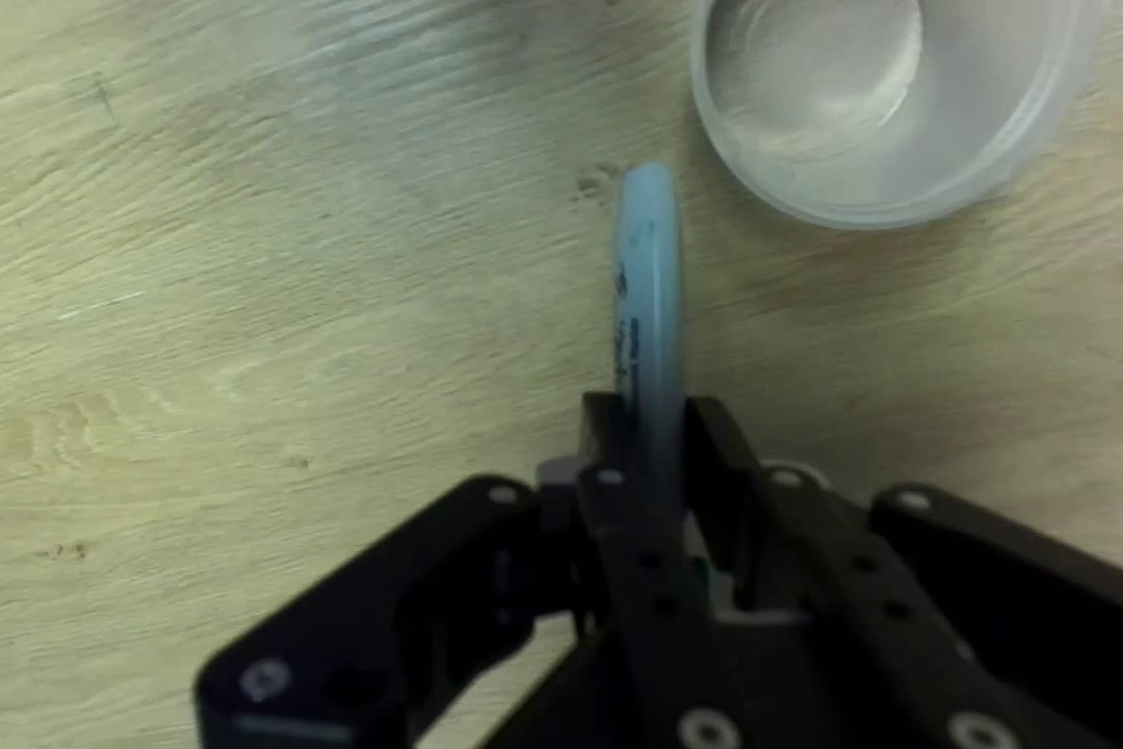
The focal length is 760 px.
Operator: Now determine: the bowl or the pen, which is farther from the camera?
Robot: bowl
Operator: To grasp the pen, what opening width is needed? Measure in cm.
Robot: 1.4
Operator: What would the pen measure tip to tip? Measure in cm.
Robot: 6.6
